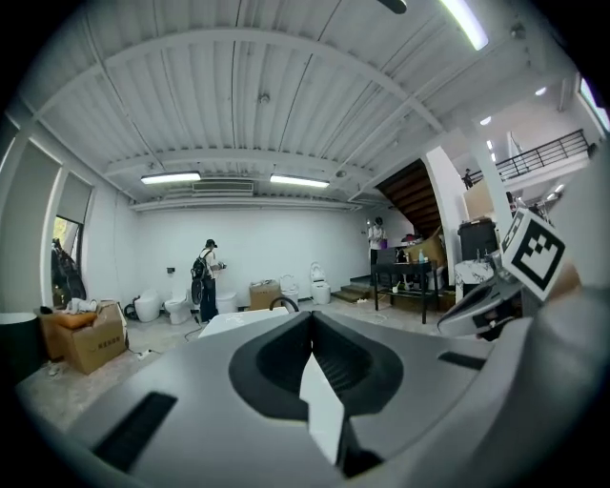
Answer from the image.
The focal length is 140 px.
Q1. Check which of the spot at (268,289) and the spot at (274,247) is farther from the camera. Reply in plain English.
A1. In this photo, of the spot at (268,289) and the spot at (274,247), the more distant one is the spot at (274,247).

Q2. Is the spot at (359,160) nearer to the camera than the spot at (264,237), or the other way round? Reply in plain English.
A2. Looking at the spot at (264,237) and the spot at (359,160), what sits nearer the lens is the spot at (359,160).

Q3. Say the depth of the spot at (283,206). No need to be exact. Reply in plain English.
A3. Along the camera's viewing axis, the spot at (283,206) is 11 feet out.

